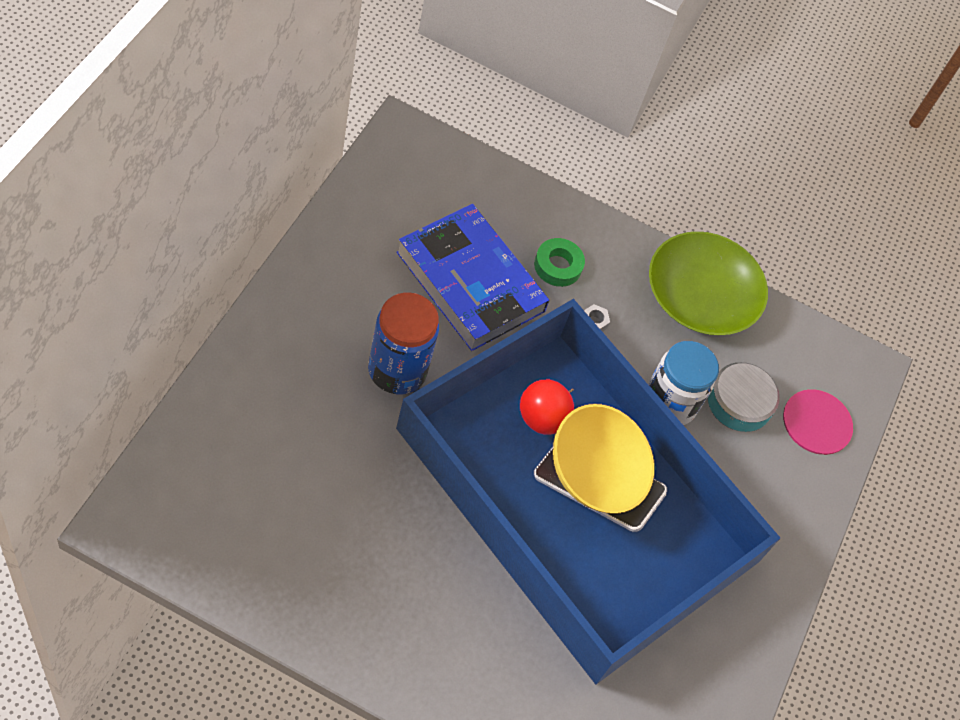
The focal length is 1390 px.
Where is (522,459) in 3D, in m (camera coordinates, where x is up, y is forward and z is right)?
(-0.119, 1.671, 0.051)

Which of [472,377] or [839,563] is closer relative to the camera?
[472,377]

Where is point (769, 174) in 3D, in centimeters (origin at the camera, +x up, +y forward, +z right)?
(41.5, 312.2, 64.8)

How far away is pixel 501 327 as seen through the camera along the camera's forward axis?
1.74m

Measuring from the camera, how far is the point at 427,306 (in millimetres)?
1610

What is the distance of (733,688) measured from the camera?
5.162 feet

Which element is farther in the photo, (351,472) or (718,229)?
(718,229)

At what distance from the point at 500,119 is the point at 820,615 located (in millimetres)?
1259

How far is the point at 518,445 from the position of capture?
168.0cm

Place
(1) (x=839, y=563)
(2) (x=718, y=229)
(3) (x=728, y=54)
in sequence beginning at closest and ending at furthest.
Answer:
1. (1) (x=839, y=563)
2. (2) (x=718, y=229)
3. (3) (x=728, y=54)

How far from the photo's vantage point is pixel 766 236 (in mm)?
3032

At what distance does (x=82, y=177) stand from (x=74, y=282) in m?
0.14

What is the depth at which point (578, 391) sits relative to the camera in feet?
5.68

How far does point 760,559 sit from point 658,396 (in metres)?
0.23

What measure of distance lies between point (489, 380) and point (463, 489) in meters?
0.18

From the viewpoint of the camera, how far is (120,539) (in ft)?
5.06

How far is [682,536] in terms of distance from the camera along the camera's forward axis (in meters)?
1.66
